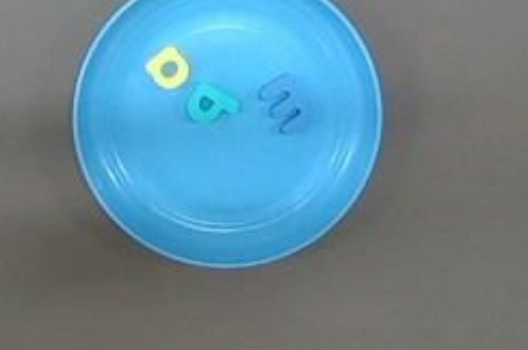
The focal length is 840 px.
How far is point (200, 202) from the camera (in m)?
0.562
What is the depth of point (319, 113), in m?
0.555
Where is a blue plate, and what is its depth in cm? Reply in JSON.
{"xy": [226, 91], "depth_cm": 55.3}
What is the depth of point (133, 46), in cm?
54.1
